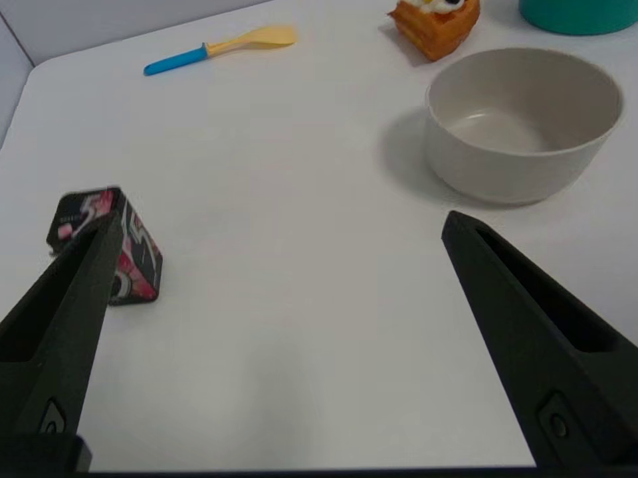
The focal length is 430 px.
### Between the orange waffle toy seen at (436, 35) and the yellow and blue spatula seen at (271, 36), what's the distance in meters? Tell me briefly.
Best guess: 0.178 m.

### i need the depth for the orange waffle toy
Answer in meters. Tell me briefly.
0.380 m from the camera.

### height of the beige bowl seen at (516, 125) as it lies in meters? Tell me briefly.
Its top is 0.058 m up.

